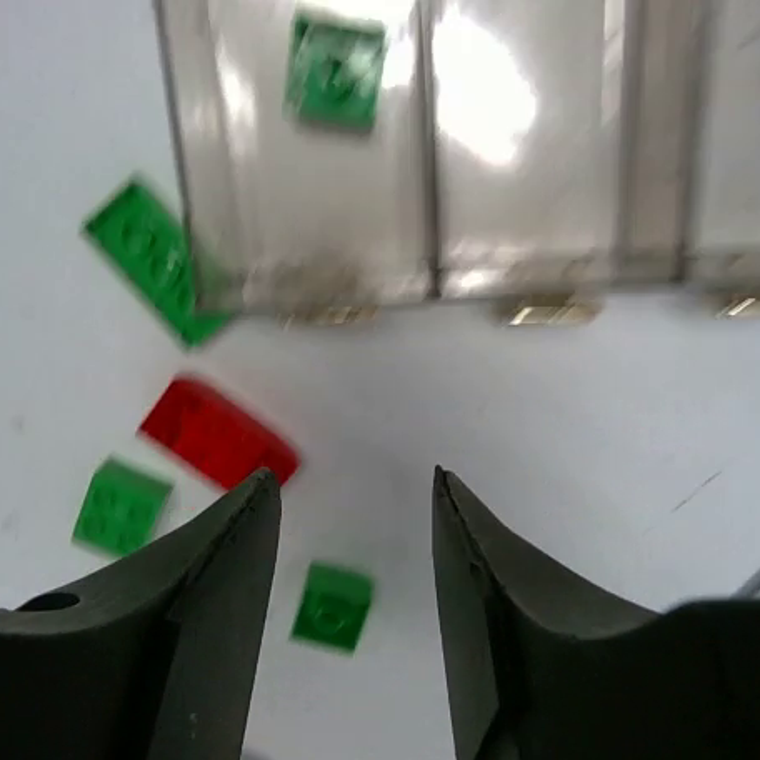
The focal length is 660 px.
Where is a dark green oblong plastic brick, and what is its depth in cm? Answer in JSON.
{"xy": [135, 232], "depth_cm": 25.9}
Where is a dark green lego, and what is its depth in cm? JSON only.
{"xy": [335, 604], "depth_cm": 30.0}
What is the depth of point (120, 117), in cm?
25.1
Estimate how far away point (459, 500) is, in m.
0.120
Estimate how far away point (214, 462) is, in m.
0.279
